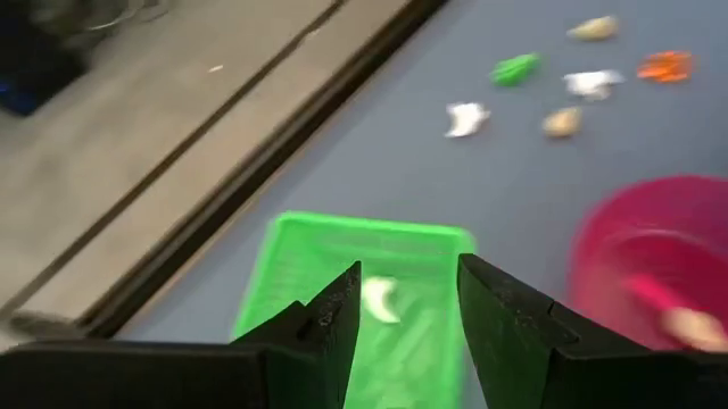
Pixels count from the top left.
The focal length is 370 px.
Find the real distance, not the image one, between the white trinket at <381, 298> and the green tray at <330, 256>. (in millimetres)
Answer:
44
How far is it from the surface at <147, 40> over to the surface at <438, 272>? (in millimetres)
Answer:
2631
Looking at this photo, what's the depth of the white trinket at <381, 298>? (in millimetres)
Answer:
226
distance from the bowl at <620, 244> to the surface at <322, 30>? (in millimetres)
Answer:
1887
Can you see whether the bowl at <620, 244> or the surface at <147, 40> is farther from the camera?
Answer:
surface at <147, 40>
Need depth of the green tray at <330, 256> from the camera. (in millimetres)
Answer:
242
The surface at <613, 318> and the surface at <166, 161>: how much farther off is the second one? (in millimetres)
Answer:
1464
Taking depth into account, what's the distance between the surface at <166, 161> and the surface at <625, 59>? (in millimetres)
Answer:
1779
